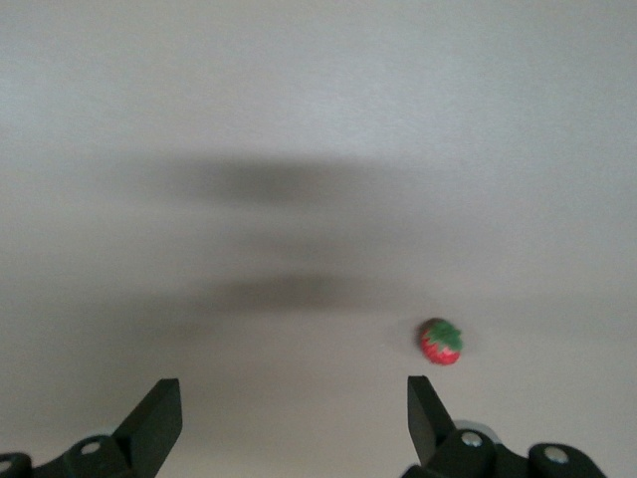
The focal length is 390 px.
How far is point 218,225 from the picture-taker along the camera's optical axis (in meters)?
0.299

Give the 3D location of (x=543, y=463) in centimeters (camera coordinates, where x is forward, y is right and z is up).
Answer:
(9.2, 5.4, -5.4)

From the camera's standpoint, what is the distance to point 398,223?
0.955ft

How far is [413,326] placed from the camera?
1.020 feet

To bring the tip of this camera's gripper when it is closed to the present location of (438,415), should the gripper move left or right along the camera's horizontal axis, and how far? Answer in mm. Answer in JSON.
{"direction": "right", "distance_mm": 46}

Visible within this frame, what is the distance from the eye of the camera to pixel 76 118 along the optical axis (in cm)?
28.3

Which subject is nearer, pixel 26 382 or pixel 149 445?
pixel 149 445

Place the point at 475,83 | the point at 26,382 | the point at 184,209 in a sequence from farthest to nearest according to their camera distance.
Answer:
the point at 26,382 > the point at 184,209 > the point at 475,83

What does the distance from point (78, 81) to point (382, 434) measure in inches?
14.68

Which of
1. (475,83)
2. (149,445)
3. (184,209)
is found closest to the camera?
(149,445)

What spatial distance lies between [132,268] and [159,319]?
4.8cm

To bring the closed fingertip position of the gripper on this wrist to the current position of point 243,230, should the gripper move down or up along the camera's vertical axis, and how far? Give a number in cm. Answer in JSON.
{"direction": "up", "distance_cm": 6.8}

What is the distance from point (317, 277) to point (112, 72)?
212 millimetres

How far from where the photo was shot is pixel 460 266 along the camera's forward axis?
297 mm

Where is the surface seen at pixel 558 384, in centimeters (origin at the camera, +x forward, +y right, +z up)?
(31.7, 19.7, -12.0)

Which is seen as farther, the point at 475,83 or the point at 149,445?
the point at 475,83

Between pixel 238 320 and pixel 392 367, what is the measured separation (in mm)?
134

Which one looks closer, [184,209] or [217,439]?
[184,209]

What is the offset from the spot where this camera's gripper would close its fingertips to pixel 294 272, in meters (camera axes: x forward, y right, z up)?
(0.141, -0.010, 0.035)

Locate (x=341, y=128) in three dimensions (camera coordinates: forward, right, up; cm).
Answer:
(27.6, 1.5, 8.0)

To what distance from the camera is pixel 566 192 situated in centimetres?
27.8

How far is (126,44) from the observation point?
0.269 metres

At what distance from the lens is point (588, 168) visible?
0.897 ft

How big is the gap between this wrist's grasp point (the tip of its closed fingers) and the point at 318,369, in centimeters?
16.9

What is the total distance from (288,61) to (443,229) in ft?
0.543

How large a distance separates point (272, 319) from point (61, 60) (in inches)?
9.71

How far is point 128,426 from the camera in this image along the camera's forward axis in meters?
0.114
